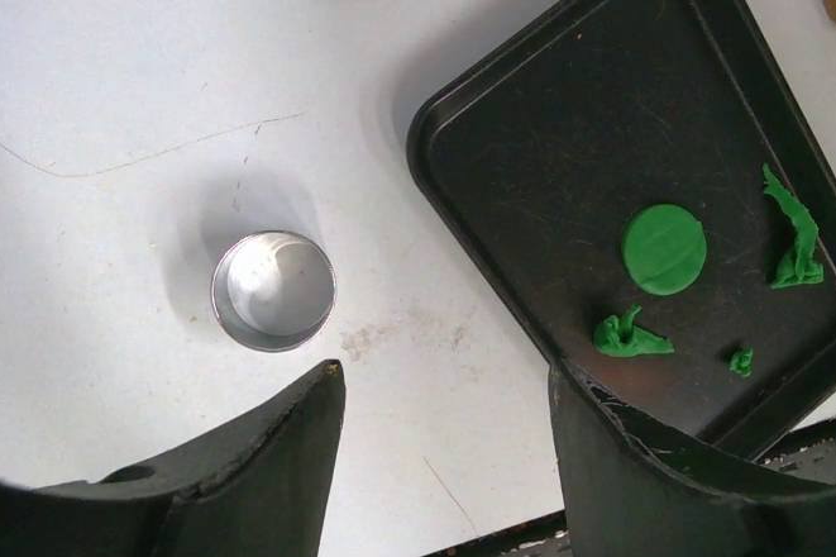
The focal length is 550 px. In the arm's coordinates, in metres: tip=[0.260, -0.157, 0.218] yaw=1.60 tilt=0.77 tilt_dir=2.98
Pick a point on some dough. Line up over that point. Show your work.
Dough: pixel (664, 243)
Spot straight below the gripper: (390, 290)
Offset right in the picture ≈ 0.191 m
Offset up in the picture ≈ 0.030 m
Picture right, in the arm's axes = (cos(yaw), sin(yaw)) = (cos(1.60), sin(1.60)) = (-0.029, 1.000)
Picture up, in the arm's axes = (-sin(yaw), cos(yaw)) = (-1.000, -0.029)
Move = offset right × picture right + offset up × picture up = 0.191 × (-0.029, 1.000) + 0.030 × (-1.000, -0.029) = (-0.036, 0.190) m
Target = tip + move = (0.260, -0.157) + (-0.036, 0.190) = (0.224, 0.033) m
Length of the move = √((-0.036)² + 0.190²) = 0.193 m
Lined up before the move (within 0.02 m)? 0.193 ≥ 0.02, so no
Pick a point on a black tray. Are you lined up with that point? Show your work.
Black tray: pixel (622, 113)
Spot straight below the gripper: (390, 290)
Offset right in the picture ≈ 0.158 m
Offset up in the picture ≈ 0.118 m
Picture right, in the arm's axes = (cos(yaw), sin(yaw)) = (cos(1.60), sin(1.60)) = (-0.029, 1.000)
Picture up, in the arm's axes = (-sin(yaw), cos(yaw)) = (-1.000, -0.029)
Move = offset right × picture right + offset up × picture up = 0.158 × (-0.029, 1.000) + 0.118 × (-1.000, -0.029) = (-0.123, 0.155) m
Target = tip + move = (0.260, -0.157) + (-0.123, 0.155) = (0.137, -0.002) m
Length of the move = √((-0.123)² + 0.155²) = 0.198 m
Lined up (within 0.02 m)? 0.198 ≥ 0.02, so no
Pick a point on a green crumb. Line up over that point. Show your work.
Green crumb: pixel (622, 341)
Spot straight below the gripper: (390, 290)
Offset right in the picture ≈ 0.158 m
Offset up in the picture ≈ -0.036 m
Picture right, in the arm's axes = (cos(yaw), sin(yaw)) = (cos(1.60), sin(1.60)) = (-0.029, 1.000)
Picture up, in the arm's axes = (-sin(yaw), cos(yaw)) = (-1.000, -0.029)
Move = offset right × picture right + offset up × picture up = 0.158 × (-0.029, 1.000) + (-0.036) × (-1.000, -0.029) = (0.031, 0.159) m
Target = tip + move = (0.260, -0.157) + (0.031, 0.159) = (0.291, 0.002) m
Length of the move = √(0.031² + 0.159²) = 0.162 m
Lined up before the move (within 0.02 m)? 0.162 ≥ 0.02, so no
